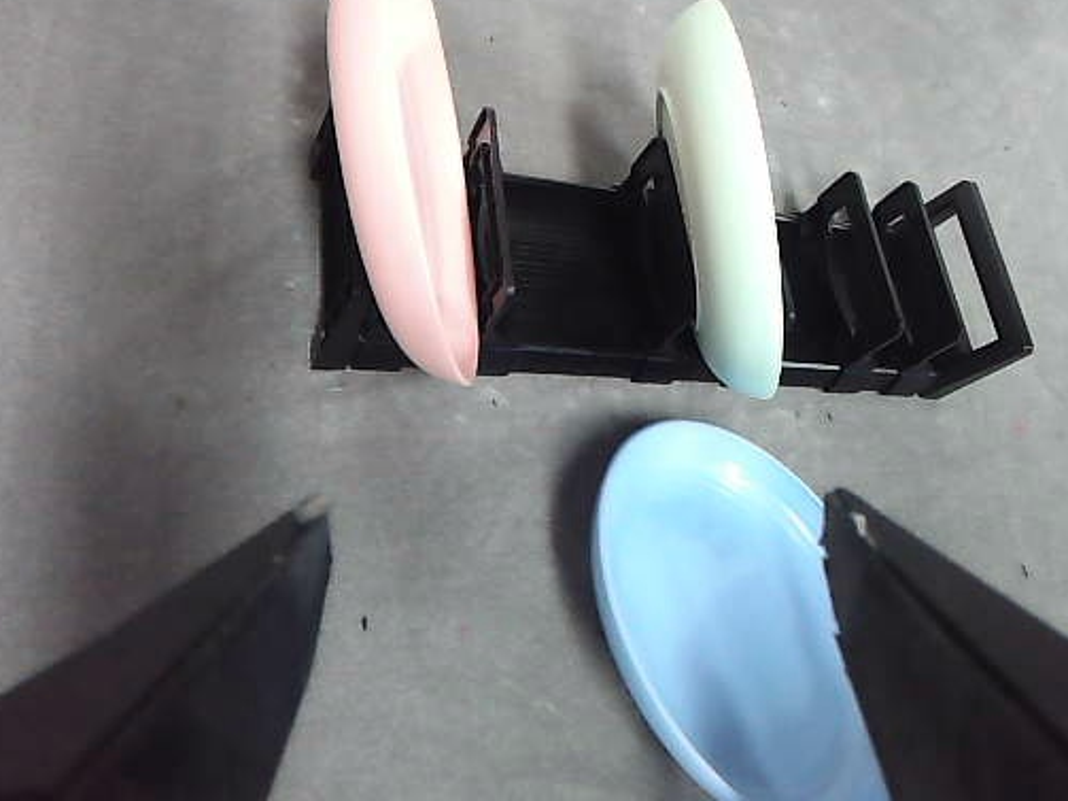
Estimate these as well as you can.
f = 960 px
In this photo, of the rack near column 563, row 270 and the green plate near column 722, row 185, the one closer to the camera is the green plate.
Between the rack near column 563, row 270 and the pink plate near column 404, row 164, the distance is 22 cm.
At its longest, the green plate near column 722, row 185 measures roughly 18 cm.
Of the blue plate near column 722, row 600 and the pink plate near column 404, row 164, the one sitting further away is the blue plate.
